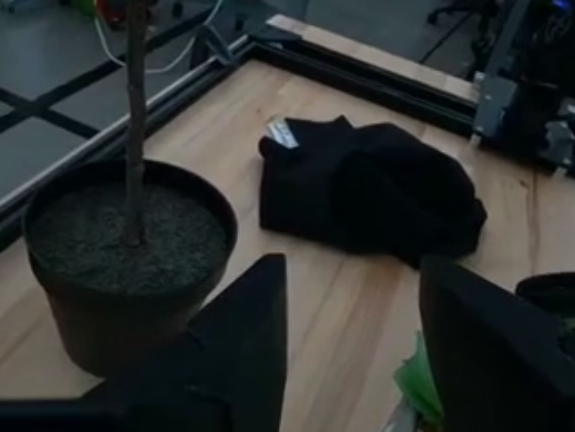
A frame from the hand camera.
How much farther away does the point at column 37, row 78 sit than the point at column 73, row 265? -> 79.7 inches.
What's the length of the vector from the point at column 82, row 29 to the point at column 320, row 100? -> 94.7 inches.
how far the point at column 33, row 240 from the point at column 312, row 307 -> 8.4 inches.
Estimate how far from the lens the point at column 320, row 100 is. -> 29.0 inches.
